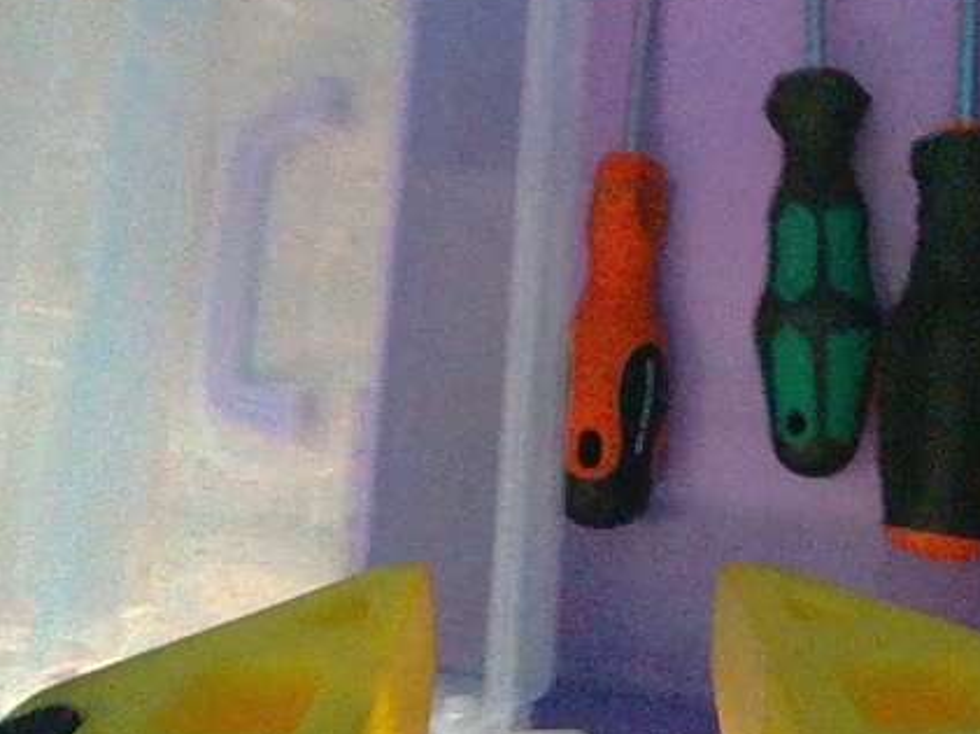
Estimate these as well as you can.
Operator: Would shoving the green-handled screwdriver at column 818, row 308 leftward bring it closer to the middle of the picture?
Robot: Yes.
Operator: Which side of the frame, left or right, holds the green-handled screwdriver at column 818, row 308?
Robot: Right.
